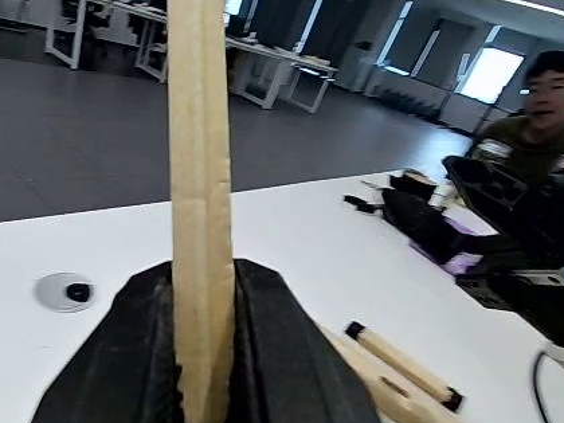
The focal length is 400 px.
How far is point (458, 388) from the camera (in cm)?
46.7
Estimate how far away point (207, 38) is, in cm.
8.2
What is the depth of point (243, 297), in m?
0.073
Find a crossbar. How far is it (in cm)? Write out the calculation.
Location: (199, 194)
Edges: (171, 198), (230, 196)
Apparent size = √((230 - 171)² + (198 - 196)²) = 59 px
True size ≈ 1.1 cm
Depth = focal length × true size / apparent size = 400 × 1.1 / 59 = 7.5 cm
